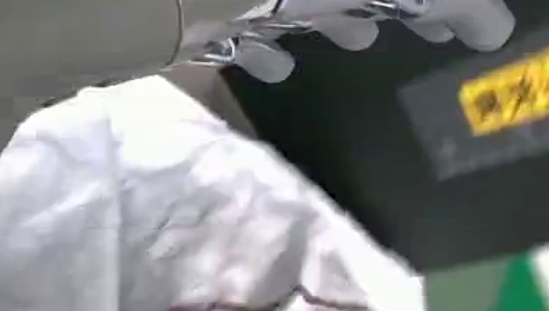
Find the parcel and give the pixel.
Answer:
(184, 297)

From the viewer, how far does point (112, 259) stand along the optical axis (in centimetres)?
24.6

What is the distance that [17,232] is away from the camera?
223 millimetres

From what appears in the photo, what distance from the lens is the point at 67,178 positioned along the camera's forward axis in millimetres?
244

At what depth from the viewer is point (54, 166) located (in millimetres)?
243

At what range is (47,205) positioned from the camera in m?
0.236

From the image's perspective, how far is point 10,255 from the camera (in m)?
0.219
